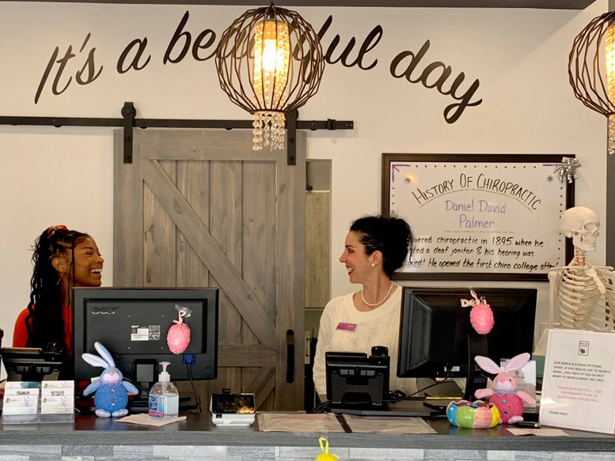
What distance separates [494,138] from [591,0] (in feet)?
3.02

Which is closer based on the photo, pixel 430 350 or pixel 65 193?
pixel 430 350

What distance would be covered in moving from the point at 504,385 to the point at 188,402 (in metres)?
1.13

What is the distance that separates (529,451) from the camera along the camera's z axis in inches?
103

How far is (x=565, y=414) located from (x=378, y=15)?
265cm

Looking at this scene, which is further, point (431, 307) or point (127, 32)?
point (127, 32)

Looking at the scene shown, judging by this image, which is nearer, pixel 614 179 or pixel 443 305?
pixel 443 305

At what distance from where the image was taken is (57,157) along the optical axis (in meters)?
4.41

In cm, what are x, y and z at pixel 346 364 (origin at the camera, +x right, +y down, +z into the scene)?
(14, 49, 297)

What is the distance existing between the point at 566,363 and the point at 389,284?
1279mm

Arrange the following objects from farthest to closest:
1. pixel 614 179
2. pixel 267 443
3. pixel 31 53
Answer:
pixel 614 179, pixel 31 53, pixel 267 443

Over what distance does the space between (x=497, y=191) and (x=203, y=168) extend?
167 cm

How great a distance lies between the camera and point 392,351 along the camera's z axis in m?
3.76

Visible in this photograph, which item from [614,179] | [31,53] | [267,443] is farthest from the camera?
[614,179]

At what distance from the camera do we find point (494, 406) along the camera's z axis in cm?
276

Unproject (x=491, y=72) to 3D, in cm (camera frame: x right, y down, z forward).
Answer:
(104, -90, 466)

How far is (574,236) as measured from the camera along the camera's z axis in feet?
14.3

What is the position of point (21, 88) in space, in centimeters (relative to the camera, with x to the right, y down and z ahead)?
(-158, -79, 439)

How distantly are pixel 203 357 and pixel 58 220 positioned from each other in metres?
1.78

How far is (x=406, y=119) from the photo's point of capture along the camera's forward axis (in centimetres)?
460

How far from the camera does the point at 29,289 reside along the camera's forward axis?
4.39 m

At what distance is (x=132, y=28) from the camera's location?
447 cm

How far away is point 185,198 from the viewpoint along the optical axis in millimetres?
4474
